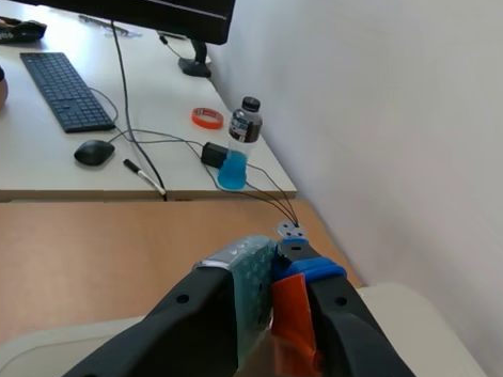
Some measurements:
Tell me how wide the black mouse at (x=93, y=153) is.
74 millimetres

How far do you reckon the orange handle at (x=293, y=329) is from the black mouse at (x=93, y=153)?
949 millimetres

Depth-wise, the orange handle at (x=293, y=329) or the black mouse at (x=93, y=153): which comes first?
the orange handle

Depth reading at the black keyboard at (x=66, y=90)?
1060 millimetres

